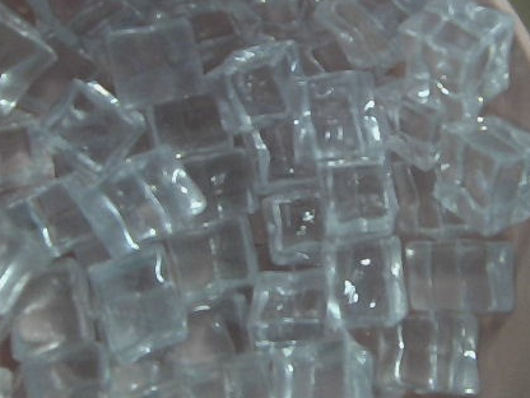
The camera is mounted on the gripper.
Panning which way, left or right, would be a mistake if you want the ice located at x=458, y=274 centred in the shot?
left
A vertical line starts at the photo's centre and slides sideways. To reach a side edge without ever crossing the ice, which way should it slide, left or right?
left
